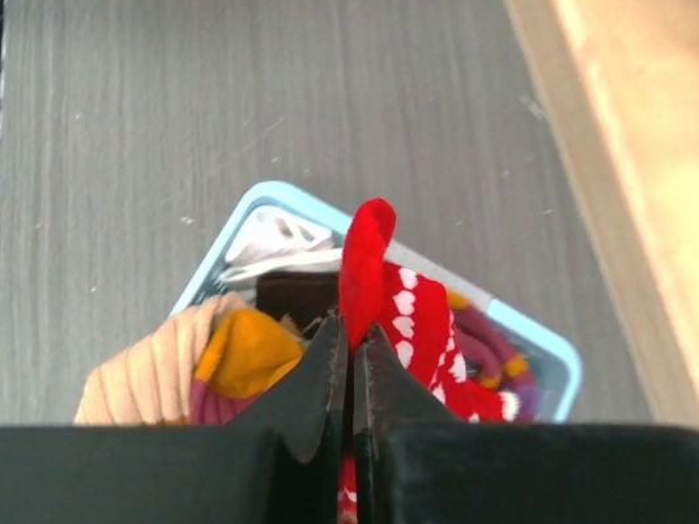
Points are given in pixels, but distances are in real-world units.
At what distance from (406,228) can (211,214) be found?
134 millimetres

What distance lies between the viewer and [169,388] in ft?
0.845

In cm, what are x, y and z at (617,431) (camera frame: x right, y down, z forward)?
(1.6, 1.0, 3.4)

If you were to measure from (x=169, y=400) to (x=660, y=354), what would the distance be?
1.048 feet

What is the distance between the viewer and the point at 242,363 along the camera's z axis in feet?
0.915

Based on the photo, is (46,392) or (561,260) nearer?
(46,392)

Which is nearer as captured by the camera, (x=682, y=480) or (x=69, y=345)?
(x=682, y=480)

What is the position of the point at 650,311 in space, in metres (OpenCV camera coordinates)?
(0.205, 0.034, 0.379)

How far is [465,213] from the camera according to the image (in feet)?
1.334

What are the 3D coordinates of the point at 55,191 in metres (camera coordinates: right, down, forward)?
(-0.187, -0.045, 0.361)

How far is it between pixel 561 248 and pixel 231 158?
245 mm

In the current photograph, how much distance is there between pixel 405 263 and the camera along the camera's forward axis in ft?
0.997

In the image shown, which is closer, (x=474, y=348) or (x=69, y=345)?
(x=474, y=348)

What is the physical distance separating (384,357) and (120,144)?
318 mm

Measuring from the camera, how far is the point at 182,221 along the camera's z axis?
37.1 centimetres

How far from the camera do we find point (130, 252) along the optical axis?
36.2 cm

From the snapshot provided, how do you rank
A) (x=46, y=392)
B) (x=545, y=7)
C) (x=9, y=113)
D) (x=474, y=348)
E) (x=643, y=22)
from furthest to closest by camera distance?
(x=643, y=22), (x=545, y=7), (x=9, y=113), (x=46, y=392), (x=474, y=348)

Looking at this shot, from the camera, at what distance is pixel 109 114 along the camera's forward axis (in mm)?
376

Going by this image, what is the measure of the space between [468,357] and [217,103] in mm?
238

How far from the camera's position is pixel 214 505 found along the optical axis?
0.032 meters

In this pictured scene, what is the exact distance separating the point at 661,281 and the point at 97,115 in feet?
1.271

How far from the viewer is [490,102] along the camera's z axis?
0.426 meters

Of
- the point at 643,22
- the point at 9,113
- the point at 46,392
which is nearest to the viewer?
the point at 46,392
